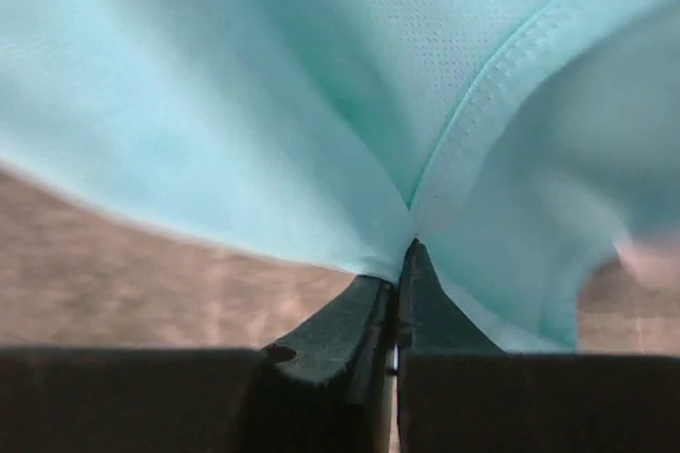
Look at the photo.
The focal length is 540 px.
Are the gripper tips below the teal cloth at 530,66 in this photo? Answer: yes
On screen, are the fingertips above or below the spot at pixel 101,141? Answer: below
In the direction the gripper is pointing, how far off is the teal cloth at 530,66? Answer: 49 millimetres
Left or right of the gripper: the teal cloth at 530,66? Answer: right
